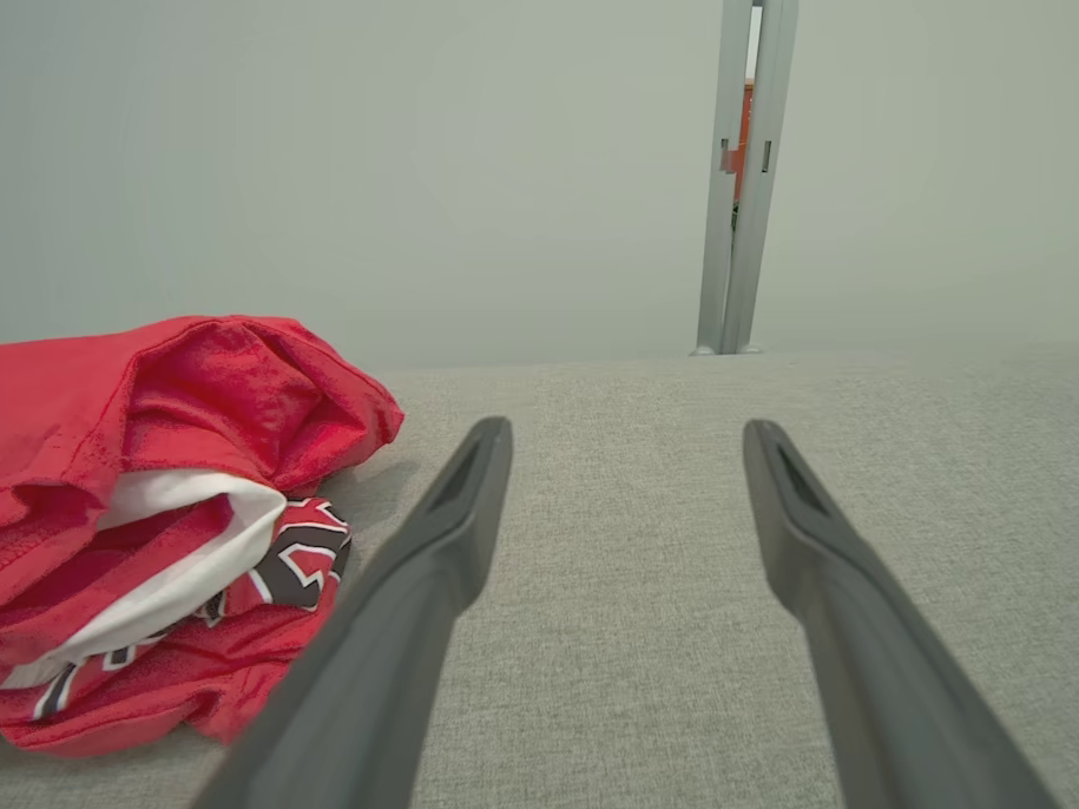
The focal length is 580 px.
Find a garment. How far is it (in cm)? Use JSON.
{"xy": [78, 520], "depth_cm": 16.4}
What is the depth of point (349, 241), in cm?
66.9
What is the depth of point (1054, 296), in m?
0.793
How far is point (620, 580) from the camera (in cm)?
25.3
